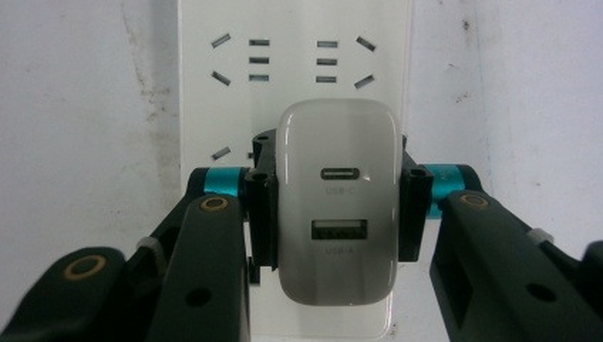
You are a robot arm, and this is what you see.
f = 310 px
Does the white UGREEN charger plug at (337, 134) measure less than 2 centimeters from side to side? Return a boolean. false
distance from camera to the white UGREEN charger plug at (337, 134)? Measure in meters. 0.087 meters
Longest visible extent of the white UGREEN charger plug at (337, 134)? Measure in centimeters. 6.0 centimeters
